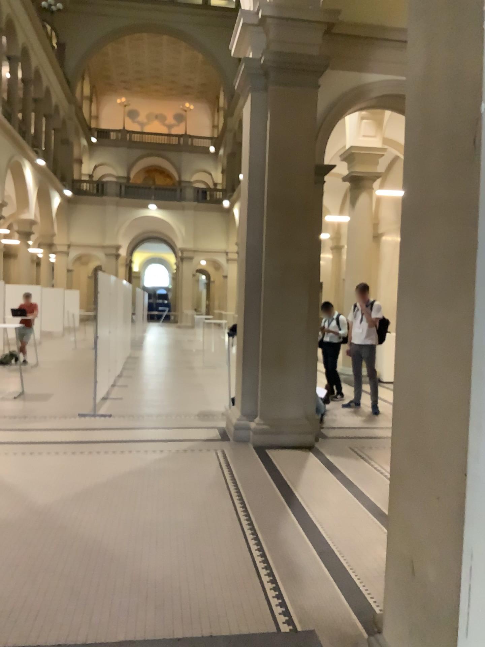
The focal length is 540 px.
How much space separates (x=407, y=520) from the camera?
1.93 meters

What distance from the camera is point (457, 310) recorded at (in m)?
1.67

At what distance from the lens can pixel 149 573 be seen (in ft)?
10.0

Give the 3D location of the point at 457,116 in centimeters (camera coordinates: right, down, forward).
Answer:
(65, -61, 165)

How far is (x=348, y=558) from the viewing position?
331cm

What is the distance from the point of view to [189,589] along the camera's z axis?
2902 mm

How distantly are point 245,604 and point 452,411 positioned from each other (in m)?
1.73

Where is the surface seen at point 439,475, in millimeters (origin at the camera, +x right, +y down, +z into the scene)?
(617, 495, 1696)

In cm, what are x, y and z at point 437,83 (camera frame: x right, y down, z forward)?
(64, -77, 179)

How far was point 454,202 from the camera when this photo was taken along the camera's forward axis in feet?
5.48

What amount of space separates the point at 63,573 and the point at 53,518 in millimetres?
805

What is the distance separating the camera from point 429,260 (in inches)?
71.4

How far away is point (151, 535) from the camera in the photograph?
355 cm

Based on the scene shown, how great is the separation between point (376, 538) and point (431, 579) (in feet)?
6.60

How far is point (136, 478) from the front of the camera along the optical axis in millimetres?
4703

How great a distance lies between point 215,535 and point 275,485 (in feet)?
3.78
